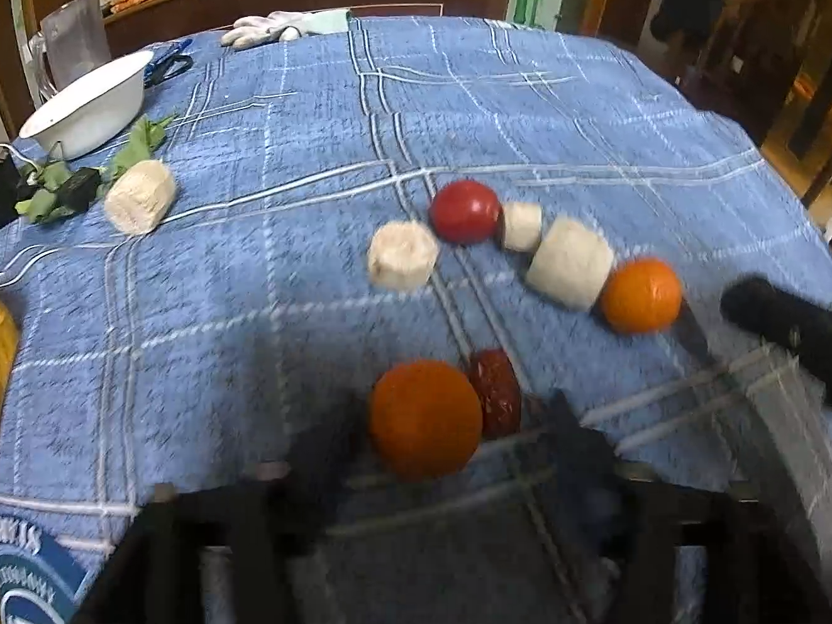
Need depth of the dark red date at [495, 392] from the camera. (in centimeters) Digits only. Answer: 11.2
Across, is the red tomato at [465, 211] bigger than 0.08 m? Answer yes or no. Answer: no
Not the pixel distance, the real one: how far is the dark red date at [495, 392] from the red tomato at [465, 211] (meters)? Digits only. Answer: 0.077
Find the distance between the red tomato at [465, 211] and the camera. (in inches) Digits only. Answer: 6.2
